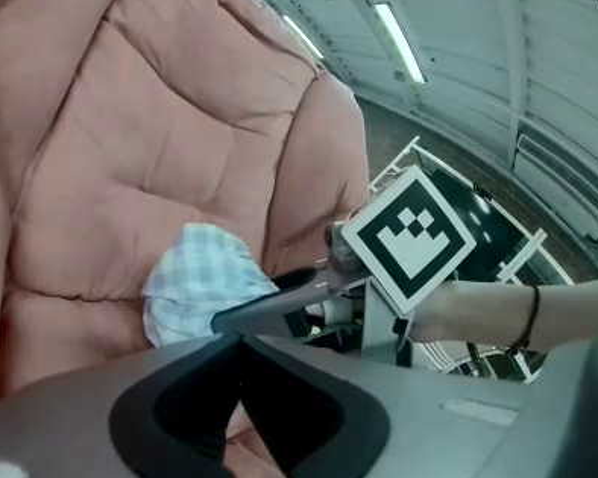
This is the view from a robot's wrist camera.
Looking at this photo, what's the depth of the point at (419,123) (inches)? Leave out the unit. 149.9
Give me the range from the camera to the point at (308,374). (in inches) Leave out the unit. 3.0
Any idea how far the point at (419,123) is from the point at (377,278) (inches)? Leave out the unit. 186.2
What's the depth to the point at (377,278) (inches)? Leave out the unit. 5.4
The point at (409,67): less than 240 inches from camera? yes
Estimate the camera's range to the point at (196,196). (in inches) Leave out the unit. 11.9
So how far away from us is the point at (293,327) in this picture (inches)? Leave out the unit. 6.2
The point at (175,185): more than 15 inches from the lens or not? no
